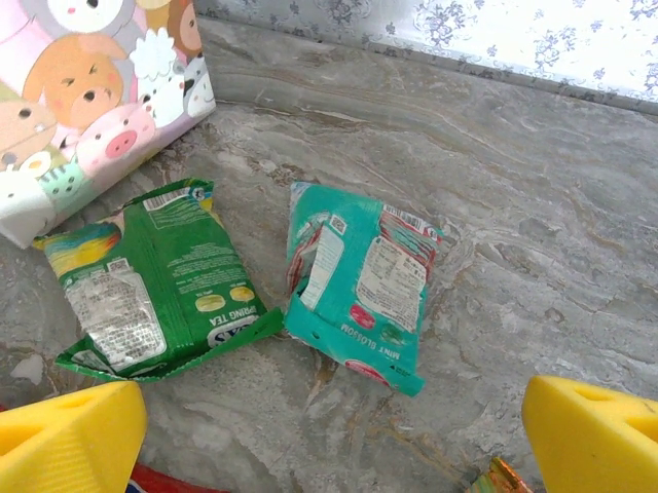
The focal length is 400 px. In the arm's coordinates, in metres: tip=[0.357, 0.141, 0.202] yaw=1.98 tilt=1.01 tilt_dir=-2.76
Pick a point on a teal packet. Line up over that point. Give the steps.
Teal packet: at (360, 283)
Spot straight below the gripper: (324, 464)
Gap right in the image ≈ 0.022 m
Gap up in the image ≈ 0.097 m
Image right, in the arm's axes = (cos(yaw), sin(yaw)) = (cos(1.98), sin(1.98)) = (-0.398, 0.917)
Image up, in the arm's axes = (-sin(yaw), cos(yaw)) = (-0.917, -0.398)
Move = gap right × image right + gap up × image up = 0.022 × (-0.398, 0.917) + 0.097 × (-0.917, -0.398) = (-0.098, -0.018) m
Goal = tip + move = (0.357, 0.141) + (-0.098, -0.018) = (0.259, 0.123) m
Distance to move = √((-0.098)² + (-0.018)²) = 0.100 m
Lined up to begin with (within 0.02 m)? 0.100 ≥ 0.02, so no
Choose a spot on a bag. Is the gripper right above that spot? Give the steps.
Bag: at (93, 92)
Spot straight below the gripper: (324, 464)
Gap right in the image ≈ -0.158 m
Gap up in the image ≈ 0.219 m
Image right, in the arm's axes = (cos(yaw), sin(yaw)) = (cos(1.98), sin(1.98)) = (-0.398, 0.917)
Image up, in the arm's axes = (-sin(yaw), cos(yaw)) = (-0.917, -0.398)
Move = gap right × image right + gap up × image up = -0.158 × (-0.398, 0.917) + 0.219 × (-0.917, -0.398) = (-0.138, -0.232) m
Goal = tip + move = (0.357, 0.141) + (-0.138, -0.232) = (0.219, -0.091) m
Distance to move = √((-0.138)² + (-0.232)²) = 0.270 m
Lined up (within 0.02 m)? 0.270 ≥ 0.02, so no
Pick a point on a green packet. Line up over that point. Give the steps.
Green packet: at (154, 277)
Spot straight below the gripper: (324, 464)
Gap right in the image ≈ -0.108 m
Gap up in the image ≈ 0.102 m
Image right, in the arm's axes = (cos(yaw), sin(yaw)) = (cos(1.98), sin(1.98)) = (-0.398, 0.917)
Image up, in the arm's axes = (-sin(yaw), cos(yaw)) = (-0.917, -0.398)
Move = gap right × image right + gap up × image up = -0.108 × (-0.398, 0.917) + 0.102 × (-0.917, -0.398) = (-0.051, -0.140) m
Goal = tip + move = (0.357, 0.141) + (-0.051, -0.140) = (0.306, 0.001) m
Distance to move = √((-0.051)² + (-0.140)²) = 0.149 m
Lined up to begin with (within 0.02 m)? 0.149 ≥ 0.02, so no
